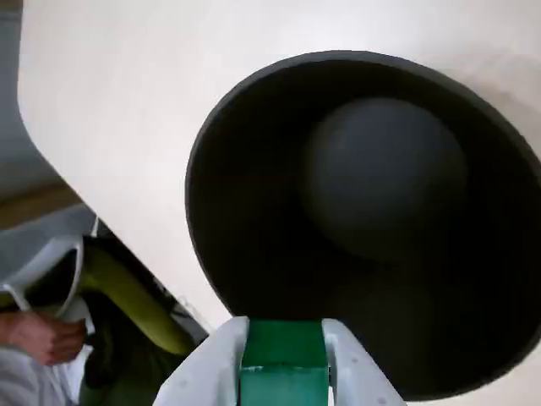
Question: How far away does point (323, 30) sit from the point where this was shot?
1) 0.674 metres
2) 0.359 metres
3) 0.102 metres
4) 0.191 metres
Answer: 4) 0.191 metres

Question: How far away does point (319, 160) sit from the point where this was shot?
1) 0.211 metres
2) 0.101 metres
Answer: 1) 0.211 metres

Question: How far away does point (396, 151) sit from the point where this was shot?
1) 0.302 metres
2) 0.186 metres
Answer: 2) 0.186 metres

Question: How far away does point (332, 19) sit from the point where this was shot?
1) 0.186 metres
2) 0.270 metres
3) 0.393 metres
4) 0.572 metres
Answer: 1) 0.186 metres

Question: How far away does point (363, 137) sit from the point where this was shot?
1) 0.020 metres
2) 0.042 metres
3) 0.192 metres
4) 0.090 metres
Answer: 3) 0.192 metres

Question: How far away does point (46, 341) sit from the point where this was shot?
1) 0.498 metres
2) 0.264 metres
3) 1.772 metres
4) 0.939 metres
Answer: 1) 0.498 metres

